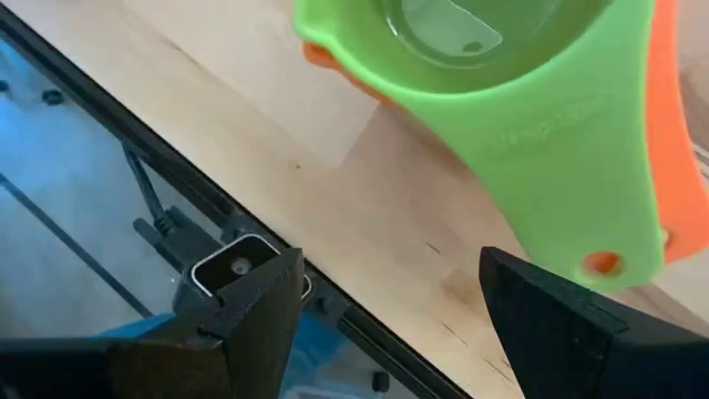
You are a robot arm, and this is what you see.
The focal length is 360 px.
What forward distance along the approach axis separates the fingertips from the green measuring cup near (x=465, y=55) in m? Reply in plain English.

The approach depth from the fingertips to the green measuring cup near (x=465, y=55) is about 0.035 m.

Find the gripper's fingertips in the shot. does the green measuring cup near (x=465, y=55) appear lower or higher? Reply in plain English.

In the shot, the green measuring cup near (x=465, y=55) appears higher than the gripper's fingertips.

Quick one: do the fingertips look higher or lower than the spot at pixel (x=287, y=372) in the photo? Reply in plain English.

In the photo, the fingertips appear higher than the spot at pixel (x=287, y=372).

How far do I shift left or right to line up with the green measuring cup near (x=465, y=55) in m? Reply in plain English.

The off-center distance of the green measuring cup near (x=465, y=55) from the gripper centerline is 0.025 m right.

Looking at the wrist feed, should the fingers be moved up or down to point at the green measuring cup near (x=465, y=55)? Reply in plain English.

Pointing the TCP at the green measuring cup near (x=465, y=55) means moving it in the image up.

